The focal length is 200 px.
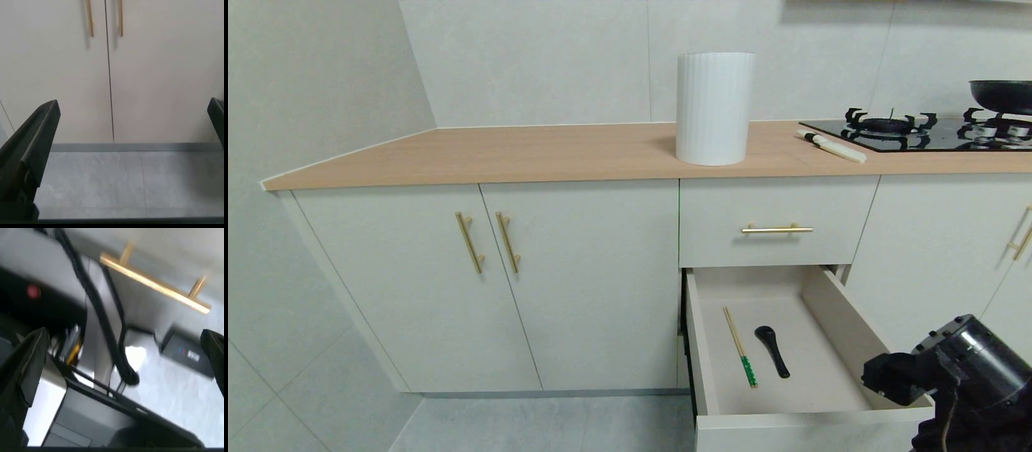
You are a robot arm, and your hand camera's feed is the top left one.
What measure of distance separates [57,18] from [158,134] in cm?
55.3

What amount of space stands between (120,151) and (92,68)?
45.9cm

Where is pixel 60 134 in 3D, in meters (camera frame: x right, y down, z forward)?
(-0.209, 0.092, 0.830)

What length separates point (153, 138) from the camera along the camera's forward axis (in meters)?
0.839

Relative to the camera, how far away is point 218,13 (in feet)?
1.739

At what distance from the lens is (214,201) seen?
768 mm

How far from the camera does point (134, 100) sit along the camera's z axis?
716mm

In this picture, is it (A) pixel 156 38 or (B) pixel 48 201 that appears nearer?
(A) pixel 156 38

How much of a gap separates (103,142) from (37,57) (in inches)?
16.54

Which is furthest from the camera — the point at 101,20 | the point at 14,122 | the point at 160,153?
the point at 160,153

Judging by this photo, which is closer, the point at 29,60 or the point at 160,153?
the point at 29,60

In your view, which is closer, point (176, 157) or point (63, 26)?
point (63, 26)

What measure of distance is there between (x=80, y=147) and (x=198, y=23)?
2.264ft

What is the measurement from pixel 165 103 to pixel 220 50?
0.239 m

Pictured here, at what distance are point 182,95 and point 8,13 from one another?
576mm

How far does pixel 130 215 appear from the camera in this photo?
738 mm

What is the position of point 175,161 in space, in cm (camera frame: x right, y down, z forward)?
(28.4, 22.6, 90.1)

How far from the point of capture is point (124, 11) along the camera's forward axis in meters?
0.534

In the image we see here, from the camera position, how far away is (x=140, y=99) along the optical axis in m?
0.711

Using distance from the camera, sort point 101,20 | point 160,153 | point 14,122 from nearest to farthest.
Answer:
1. point 101,20
2. point 14,122
3. point 160,153

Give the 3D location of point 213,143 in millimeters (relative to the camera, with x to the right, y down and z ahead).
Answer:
(466, 147, 908)

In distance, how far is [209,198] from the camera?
2.546 ft

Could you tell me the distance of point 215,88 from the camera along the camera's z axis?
0.677m
